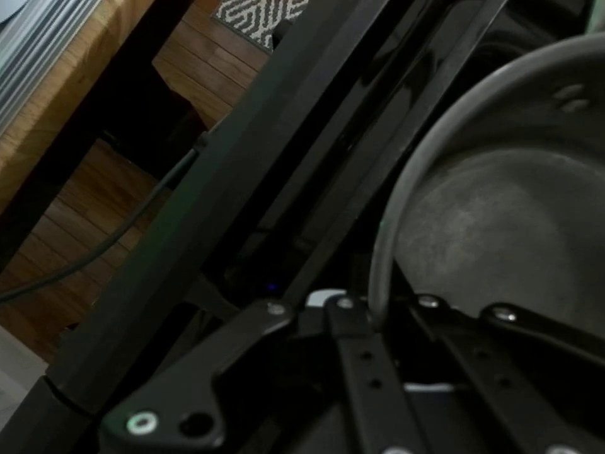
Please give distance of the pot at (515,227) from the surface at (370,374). 14.8 cm
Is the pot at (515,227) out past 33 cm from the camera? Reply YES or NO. NO
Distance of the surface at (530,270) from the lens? 21.1 cm
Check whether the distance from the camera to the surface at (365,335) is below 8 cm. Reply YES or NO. NO
